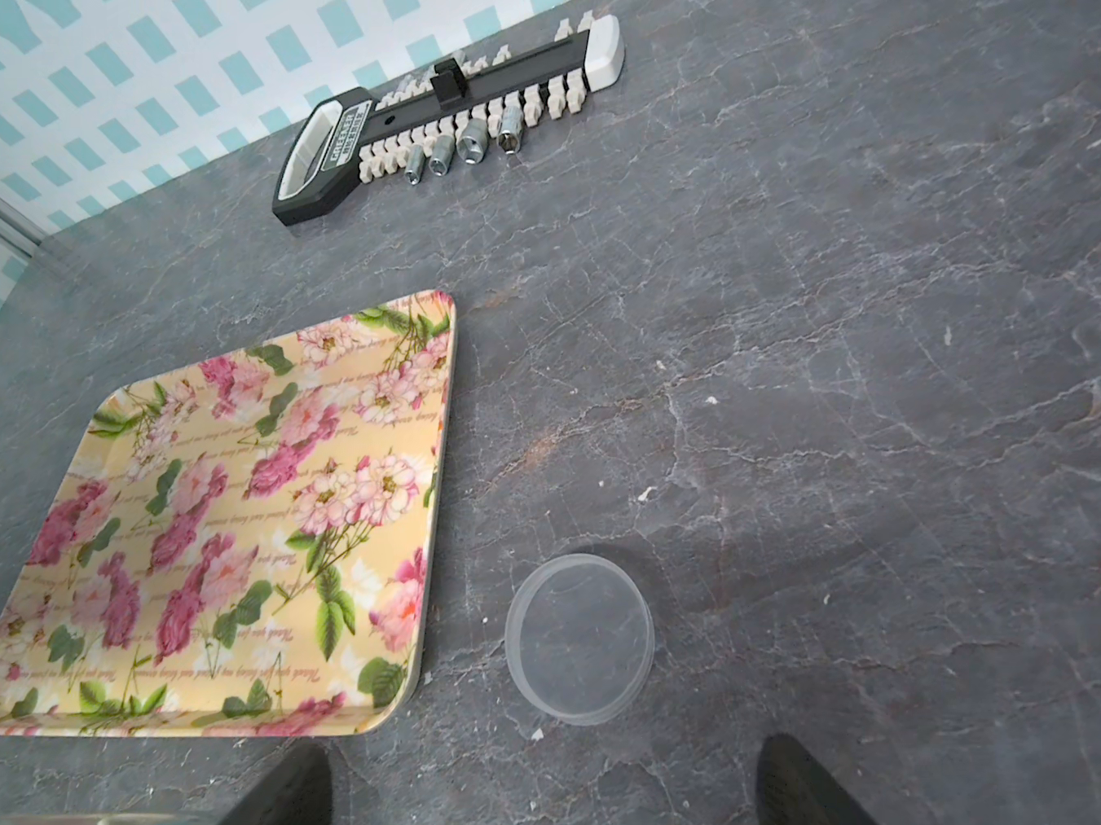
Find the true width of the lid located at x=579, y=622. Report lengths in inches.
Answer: 2.2 in
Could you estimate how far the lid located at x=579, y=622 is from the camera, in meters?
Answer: 0.206 m
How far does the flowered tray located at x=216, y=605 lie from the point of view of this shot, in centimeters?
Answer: 28.0 cm
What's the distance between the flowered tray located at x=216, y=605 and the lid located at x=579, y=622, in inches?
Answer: 7.7 in
